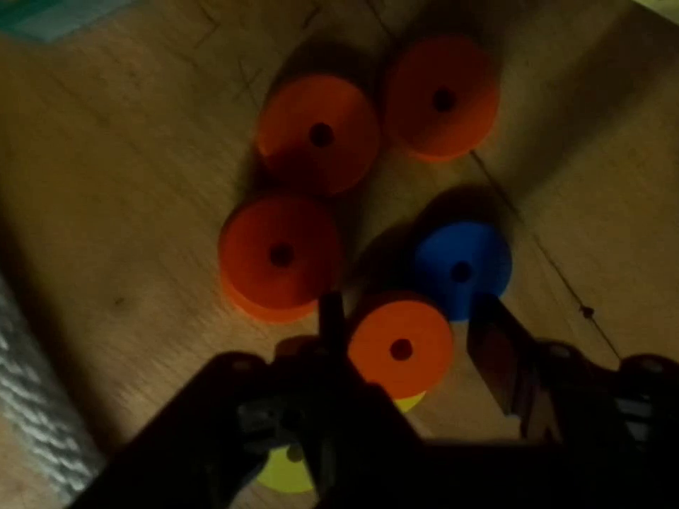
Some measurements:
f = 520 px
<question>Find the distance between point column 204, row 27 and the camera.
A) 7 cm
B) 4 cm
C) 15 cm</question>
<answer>C) 15 cm</answer>
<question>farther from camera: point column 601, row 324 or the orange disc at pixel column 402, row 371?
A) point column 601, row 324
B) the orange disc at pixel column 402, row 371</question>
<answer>A) point column 601, row 324</answer>
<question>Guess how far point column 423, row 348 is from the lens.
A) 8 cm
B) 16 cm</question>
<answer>B) 16 cm</answer>
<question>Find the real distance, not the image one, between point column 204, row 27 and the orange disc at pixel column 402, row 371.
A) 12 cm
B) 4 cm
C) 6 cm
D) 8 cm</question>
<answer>A) 12 cm</answer>
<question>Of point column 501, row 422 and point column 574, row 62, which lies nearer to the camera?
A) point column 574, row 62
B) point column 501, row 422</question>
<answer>A) point column 574, row 62</answer>
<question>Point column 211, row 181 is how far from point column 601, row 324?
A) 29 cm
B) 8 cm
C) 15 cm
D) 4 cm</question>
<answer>C) 15 cm</answer>
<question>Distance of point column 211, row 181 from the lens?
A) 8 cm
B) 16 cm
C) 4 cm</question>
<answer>B) 16 cm</answer>
